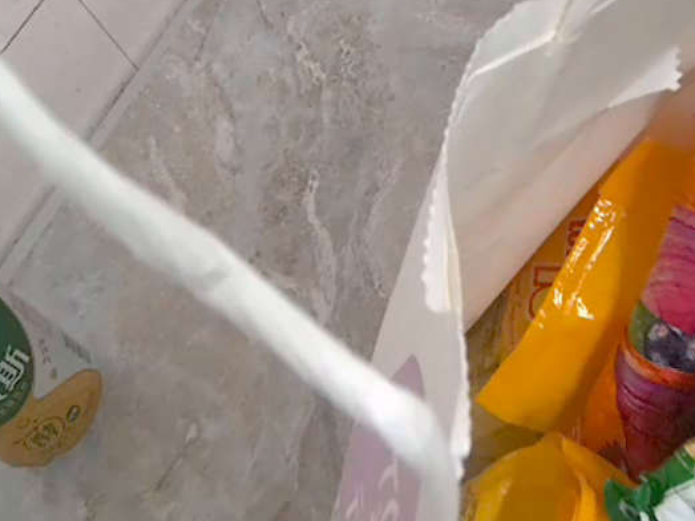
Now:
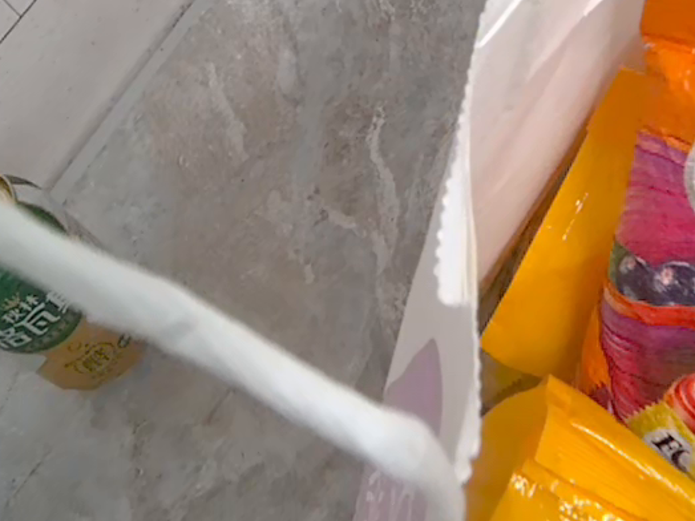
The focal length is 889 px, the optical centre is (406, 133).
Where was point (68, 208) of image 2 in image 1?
[13, 287]
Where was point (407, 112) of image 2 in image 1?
[340, 173]
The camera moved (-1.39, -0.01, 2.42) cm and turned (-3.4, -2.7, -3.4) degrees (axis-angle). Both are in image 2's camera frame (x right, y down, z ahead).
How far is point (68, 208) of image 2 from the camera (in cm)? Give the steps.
Same point in image 1: (13, 287)
Lens distortion: small, but non-square pixels can throw off triangulation
Depth: about 53.5 cm
